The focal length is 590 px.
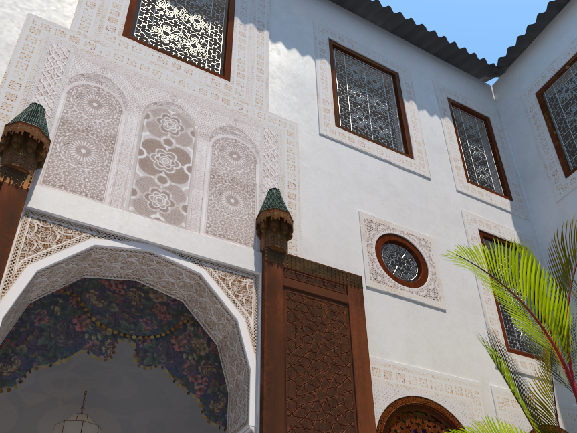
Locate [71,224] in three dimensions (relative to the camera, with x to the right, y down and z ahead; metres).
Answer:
(-0.93, 0.04, 2.59)

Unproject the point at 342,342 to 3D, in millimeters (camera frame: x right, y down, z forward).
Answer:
(265, 610, 2807)

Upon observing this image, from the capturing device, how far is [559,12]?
5.08 metres

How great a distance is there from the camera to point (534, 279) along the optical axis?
293 centimetres

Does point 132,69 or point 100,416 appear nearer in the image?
point 132,69

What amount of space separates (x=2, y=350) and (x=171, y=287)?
790 millimetres

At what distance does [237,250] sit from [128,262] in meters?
0.52

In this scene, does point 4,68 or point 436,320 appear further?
point 436,320

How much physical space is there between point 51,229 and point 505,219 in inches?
125

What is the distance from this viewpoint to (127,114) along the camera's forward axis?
316 centimetres

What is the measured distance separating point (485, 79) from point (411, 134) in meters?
1.72

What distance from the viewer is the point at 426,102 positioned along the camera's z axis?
4.81 m

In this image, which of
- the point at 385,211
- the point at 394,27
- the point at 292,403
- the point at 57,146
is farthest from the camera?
the point at 394,27

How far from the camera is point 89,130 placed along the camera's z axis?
298 cm

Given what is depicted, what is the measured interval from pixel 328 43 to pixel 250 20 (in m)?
0.65

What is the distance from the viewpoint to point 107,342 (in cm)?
262

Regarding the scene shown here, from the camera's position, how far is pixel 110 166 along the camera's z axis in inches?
114

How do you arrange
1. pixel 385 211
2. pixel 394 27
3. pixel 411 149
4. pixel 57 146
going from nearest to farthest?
pixel 57 146 < pixel 385 211 < pixel 411 149 < pixel 394 27

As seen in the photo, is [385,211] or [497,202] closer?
[385,211]

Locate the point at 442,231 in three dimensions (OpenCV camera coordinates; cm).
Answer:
(101, 10, 387)

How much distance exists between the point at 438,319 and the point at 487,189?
1.52 metres

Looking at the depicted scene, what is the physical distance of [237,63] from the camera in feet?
12.7

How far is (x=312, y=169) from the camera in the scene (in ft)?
11.9
